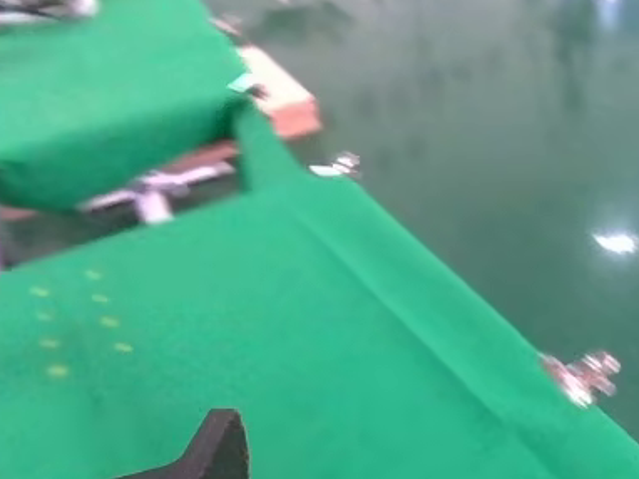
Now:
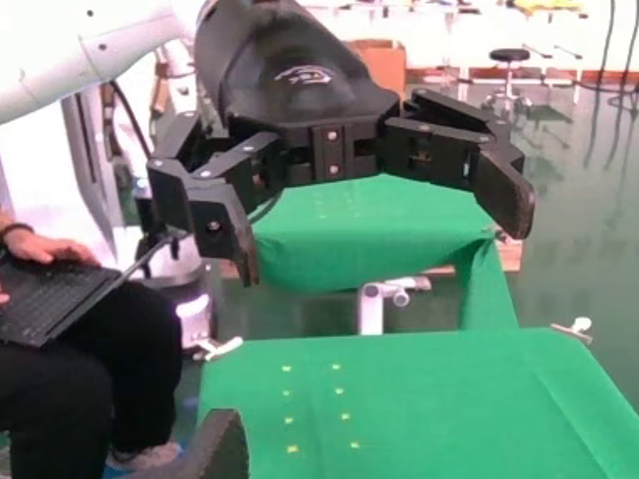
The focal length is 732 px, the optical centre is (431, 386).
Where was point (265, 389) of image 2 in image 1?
[18, 316]
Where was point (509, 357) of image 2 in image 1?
[279, 216]
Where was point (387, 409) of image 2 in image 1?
[156, 305]
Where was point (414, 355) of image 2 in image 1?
[179, 242]
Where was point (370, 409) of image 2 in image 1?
[138, 310]
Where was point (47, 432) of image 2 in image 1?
out of view
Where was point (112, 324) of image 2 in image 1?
out of view
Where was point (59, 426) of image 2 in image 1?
out of view
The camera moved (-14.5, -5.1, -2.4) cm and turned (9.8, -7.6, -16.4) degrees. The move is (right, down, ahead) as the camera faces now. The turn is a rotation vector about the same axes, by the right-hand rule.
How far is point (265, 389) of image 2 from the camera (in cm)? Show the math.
Same point in image 1: (18, 316)
Lens distortion: small
With the camera's turn undone = (18, 316) rotated by (-9.8, 7.6, 16.4) degrees = (157, 348)
Parallax in x = 157 − 265 = -108 px
Pixels from centre = 157 − 431 = -274 px
Depth = (focal length × move right − pixels from centre × move ahead) / parallax = (732 × (-14.5) − (-274) × (-2.4)) / (-108) = (-10614 − 657.6) / (-108) = -11271.6 / (-108) = 104.4 cm
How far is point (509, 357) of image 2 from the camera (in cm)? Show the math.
Same point in image 1: (279, 216)
Lens distortion: small
With the camera's turn undone = (279, 216) rotated by (-9.8, 7.6, 16.4) degrees = (414, 323)
Parallax in x = 414 − 509 = -95 px
Pixels from centre = 414 − 431 = -17 px
Depth = (focal length × move right − pixels from centre × move ahead) / parallax = (732 × (-14.5) − (-17) × (-2.4)) / (-95) = (-10614 − 40.8) / (-95) = -10654.8 / (-95) = 112.2 cm
